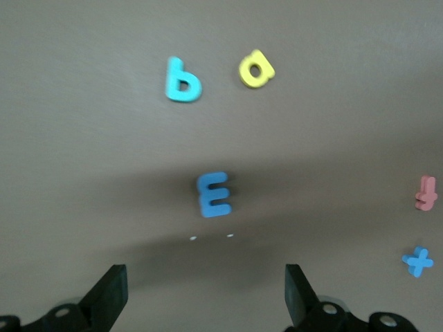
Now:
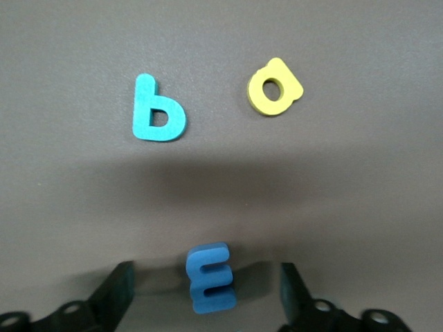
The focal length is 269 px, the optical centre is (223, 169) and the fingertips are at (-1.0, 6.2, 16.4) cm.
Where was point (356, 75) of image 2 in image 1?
[309, 65]
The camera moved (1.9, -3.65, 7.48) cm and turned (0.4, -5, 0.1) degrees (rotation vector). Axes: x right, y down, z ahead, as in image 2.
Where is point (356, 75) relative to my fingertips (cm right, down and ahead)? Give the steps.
In image 1: (309, 65)
Lens distortion: small
Without the rotation = (309, 65) rotated by (-0.4, 5, -0.1) degrees = (335, 64)
Disparity in x = 335 - 356 = -21 px
Pixels from centre = 335 - 223 = 112 px
Depth = (focal length · move right - pixels from centre · move ahead) / disparity = (269 · 1.9 - 112 · 7.48) / (-21) = (511.1 - 837.76) / (-21) = -326.66 / (-21) = 15.6 cm
Right of the camera = (x - centre x) · depth / focal length = (356 - 223) · 15.6 / 269 = 7.7 cm
Down from the camera = (y - centre y) · depth / focal length = (75 - 169) · 15.6 / 269 = -5.5 cm
Offset = (right, down, depth) - fingertips = (7.7, -5.5, 15.6) - (-1.0, 6.2, 16.4) = (8.7, -11.7, -0.8) cm
Between the fingers? no
